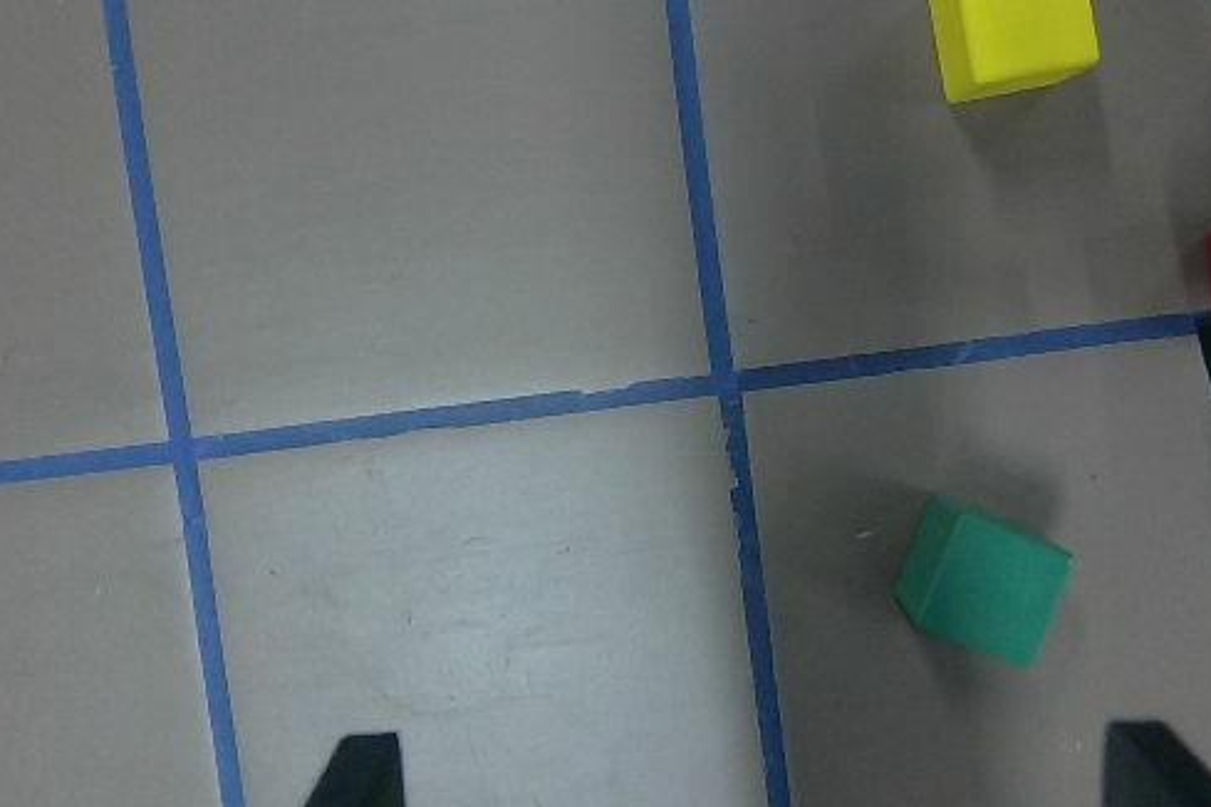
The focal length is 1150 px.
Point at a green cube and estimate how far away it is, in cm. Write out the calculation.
Position in the image: (981, 582)
Opposite edges: (910, 554), (1053, 611)
Size in pixels = sqrt((1053 - 910)^2 + (611 - 554)^2) = 154 px
Actual size ≈ 6.0 cm
Distance from the camera = focal length * actual size / size in pixels = 1150 * 6.0 / 154 = 44.8 cm
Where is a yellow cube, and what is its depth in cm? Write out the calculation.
Position in the image: (1009, 8)
Opposite edges: (934, 35), (1090, 5)
Size in pixels = sqrt((1090 - 934)^2 + (35 - 5)^2) = 159 px
Actual size ≈ 6.2 cm
Distance from the camera = focal length * actual size / size in pixels = 1150 * 6.2 / 159 = 44.8 cm
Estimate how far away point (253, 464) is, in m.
0.503
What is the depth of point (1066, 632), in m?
0.506
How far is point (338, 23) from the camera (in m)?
0.494
